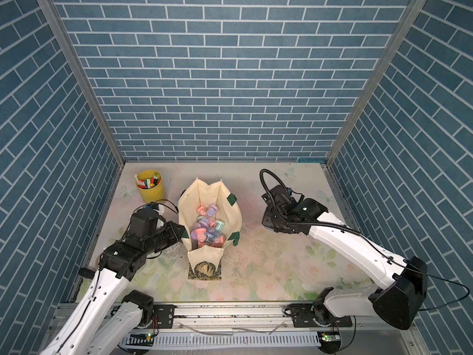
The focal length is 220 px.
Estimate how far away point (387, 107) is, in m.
0.85
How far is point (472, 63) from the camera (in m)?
0.56
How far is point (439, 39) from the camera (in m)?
0.66
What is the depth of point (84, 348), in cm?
41.9
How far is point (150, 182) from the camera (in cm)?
95.4
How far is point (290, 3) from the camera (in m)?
0.72
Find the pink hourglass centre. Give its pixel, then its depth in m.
(201, 209), 0.971 m
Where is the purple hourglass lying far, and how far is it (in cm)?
(211, 209), 95.0 cm
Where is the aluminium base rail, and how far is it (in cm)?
(200, 328), 73.6 cm
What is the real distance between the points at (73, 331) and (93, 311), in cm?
4.2
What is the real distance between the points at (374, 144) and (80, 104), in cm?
124.8
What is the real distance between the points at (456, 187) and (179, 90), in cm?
98.7
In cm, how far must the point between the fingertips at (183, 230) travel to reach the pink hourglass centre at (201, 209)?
23.3
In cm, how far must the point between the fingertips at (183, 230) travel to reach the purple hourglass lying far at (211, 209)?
22.7
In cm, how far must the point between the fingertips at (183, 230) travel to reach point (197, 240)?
9.5
